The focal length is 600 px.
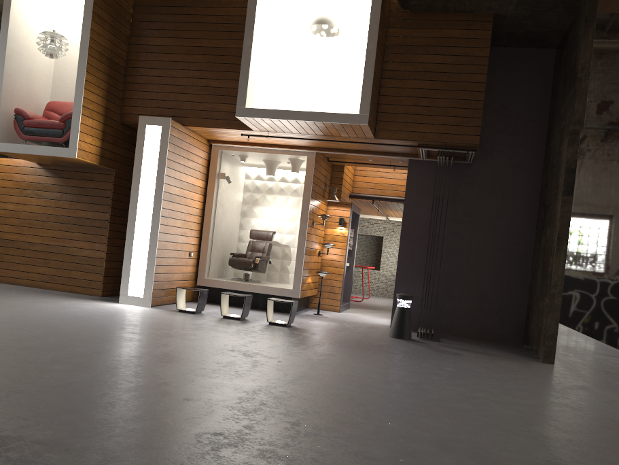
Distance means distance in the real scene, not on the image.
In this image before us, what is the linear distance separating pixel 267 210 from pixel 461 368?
266 inches

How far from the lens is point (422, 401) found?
16.6 ft

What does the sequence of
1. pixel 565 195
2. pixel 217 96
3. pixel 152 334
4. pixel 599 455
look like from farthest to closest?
pixel 217 96
pixel 565 195
pixel 152 334
pixel 599 455

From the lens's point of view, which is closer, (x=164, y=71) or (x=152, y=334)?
(x=152, y=334)

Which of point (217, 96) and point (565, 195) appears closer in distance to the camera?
point (565, 195)

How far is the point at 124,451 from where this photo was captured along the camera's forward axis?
3102 mm

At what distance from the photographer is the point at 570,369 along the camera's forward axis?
796cm

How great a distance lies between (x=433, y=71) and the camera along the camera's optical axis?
944 cm

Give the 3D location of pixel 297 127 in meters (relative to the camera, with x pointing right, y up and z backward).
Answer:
(-0.19, 1.62, -9.36)

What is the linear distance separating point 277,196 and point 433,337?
477 centimetres

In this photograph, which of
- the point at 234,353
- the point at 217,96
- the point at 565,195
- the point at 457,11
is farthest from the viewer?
the point at 217,96

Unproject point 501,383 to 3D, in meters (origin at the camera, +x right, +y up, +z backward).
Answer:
(2.03, -1.60, -6.33)

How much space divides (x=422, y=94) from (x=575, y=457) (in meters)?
6.60

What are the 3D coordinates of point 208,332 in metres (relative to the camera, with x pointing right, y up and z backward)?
(-1.29, -1.28, -7.69)

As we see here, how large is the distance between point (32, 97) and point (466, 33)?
7277 mm

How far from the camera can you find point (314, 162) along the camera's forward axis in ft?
36.4

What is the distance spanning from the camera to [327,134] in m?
9.63

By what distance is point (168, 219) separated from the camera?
32.9 feet

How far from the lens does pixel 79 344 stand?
5.88 m

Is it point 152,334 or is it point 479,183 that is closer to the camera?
point 152,334

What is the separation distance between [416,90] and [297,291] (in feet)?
13.4

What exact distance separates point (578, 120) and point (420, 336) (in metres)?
3.86

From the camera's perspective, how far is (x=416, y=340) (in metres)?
9.20
